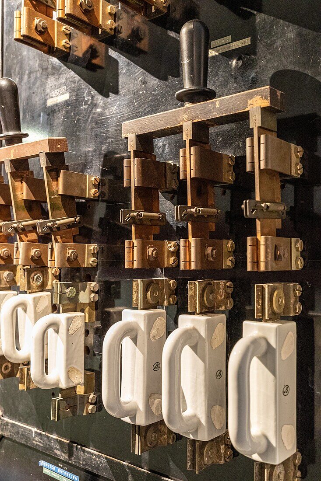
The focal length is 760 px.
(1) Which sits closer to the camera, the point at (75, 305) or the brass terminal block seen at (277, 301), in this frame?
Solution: brass terminal block seen at (277, 301)
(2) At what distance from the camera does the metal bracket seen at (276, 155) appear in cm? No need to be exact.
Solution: 97
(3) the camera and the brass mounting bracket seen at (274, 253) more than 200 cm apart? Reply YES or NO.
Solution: NO
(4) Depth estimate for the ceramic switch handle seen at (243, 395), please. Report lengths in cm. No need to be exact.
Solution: 94
